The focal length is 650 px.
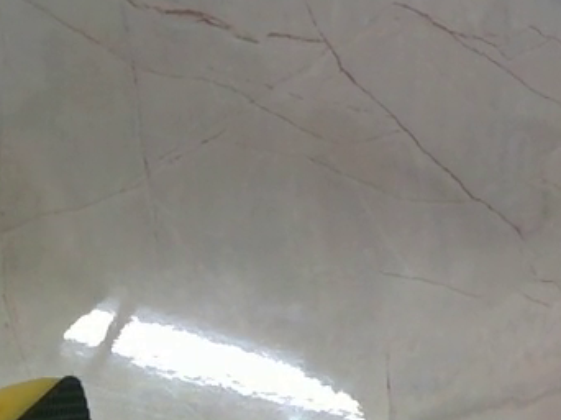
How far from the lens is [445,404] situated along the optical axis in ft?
0.471

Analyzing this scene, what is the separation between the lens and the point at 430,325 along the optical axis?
13.6 cm

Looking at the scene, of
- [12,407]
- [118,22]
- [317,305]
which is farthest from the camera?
[317,305]

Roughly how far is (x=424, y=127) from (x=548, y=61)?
29 mm

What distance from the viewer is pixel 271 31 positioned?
4.32 inches

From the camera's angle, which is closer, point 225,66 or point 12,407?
point 12,407

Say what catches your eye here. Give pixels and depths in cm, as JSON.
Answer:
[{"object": "marble desk", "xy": [297, 100], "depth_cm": 11.5}]

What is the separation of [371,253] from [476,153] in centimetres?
2.9

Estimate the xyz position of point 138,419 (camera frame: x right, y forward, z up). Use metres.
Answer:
(-0.027, 0.128, -0.040)

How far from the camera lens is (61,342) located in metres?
0.119

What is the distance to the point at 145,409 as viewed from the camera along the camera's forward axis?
127 mm

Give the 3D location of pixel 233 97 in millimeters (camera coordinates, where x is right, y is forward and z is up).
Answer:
(-8, 112, 20)

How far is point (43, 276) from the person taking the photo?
115 mm

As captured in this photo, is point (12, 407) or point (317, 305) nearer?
point (12, 407)

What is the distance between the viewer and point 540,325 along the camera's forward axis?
143mm

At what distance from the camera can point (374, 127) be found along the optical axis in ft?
0.392

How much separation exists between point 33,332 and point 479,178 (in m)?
0.089

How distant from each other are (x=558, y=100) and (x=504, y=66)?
1.5cm
